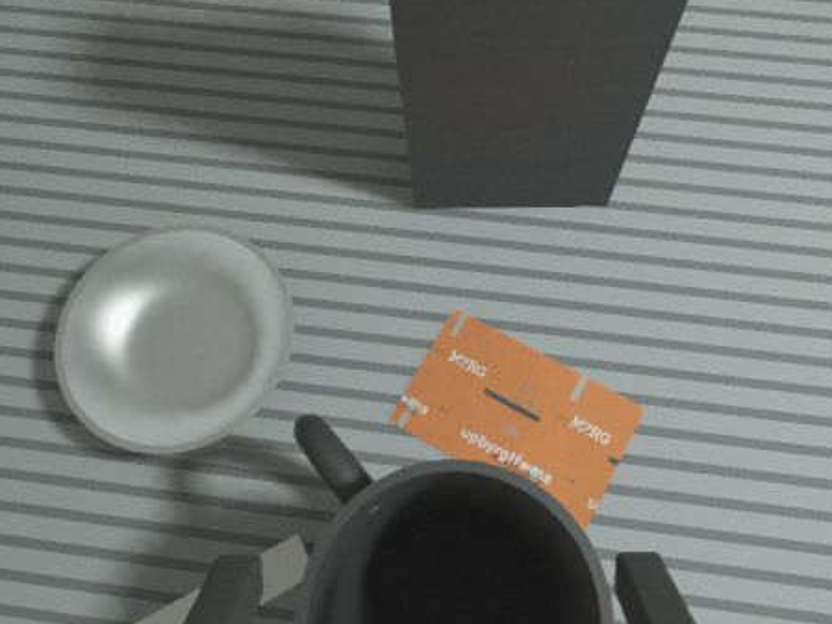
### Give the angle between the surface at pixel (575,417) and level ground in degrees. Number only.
0

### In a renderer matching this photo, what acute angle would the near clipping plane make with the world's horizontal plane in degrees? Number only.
19

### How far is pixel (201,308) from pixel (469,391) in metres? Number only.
0.12

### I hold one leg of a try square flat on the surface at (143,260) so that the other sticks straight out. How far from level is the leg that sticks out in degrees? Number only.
35

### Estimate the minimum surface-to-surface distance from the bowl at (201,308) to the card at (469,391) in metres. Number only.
0.05

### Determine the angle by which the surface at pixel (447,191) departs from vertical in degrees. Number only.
0

